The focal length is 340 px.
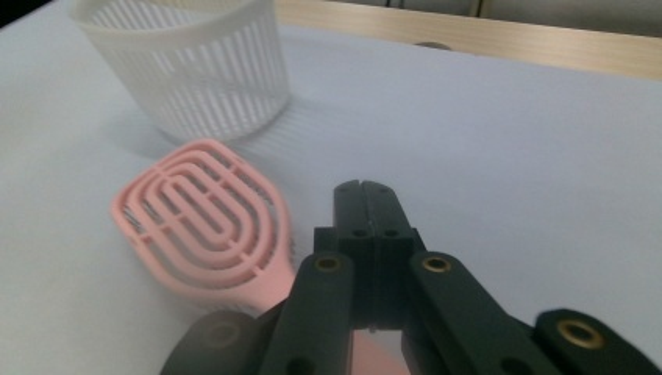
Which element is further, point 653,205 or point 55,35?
point 55,35

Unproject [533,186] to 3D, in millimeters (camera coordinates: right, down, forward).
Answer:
(119, 0, 198)

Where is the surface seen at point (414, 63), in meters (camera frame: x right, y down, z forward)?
(0.071, -0.105, 0.288)

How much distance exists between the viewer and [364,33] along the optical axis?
371 millimetres

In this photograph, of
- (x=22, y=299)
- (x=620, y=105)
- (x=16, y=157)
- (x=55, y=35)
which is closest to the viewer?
(x=22, y=299)

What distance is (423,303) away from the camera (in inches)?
2.49

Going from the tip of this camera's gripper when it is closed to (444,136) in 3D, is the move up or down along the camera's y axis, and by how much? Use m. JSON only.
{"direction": "up", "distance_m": 0.041}

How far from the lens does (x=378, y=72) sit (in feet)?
0.940

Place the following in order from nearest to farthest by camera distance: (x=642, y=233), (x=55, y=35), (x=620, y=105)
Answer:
(x=642, y=233) < (x=620, y=105) < (x=55, y=35)

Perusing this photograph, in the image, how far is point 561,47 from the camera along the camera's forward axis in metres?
0.313

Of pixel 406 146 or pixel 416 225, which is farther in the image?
pixel 406 146

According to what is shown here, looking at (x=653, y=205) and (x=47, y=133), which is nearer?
(x=653, y=205)

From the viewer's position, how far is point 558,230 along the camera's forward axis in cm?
18.0

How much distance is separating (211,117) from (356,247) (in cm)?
18.8

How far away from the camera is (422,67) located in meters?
0.282

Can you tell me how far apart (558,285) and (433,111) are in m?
0.138

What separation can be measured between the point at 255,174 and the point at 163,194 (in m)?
0.059

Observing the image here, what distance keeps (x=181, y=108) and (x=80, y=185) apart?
4.10 inches

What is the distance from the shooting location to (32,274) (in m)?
0.209

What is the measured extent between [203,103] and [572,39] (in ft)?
1.108

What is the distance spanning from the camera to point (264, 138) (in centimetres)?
25.5

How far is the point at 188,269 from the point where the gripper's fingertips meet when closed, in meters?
0.100

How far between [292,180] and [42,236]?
0.565 feet

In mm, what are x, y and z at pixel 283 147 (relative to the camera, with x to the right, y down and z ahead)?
(-34, -29, 247)

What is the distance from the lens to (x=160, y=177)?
0.206 metres

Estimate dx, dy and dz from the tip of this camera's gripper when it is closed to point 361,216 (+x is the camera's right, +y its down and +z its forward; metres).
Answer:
(-0.001, 0.001, -0.025)

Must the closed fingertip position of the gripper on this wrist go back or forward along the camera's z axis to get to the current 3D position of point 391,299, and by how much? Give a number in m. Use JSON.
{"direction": "back", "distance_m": 0.033}
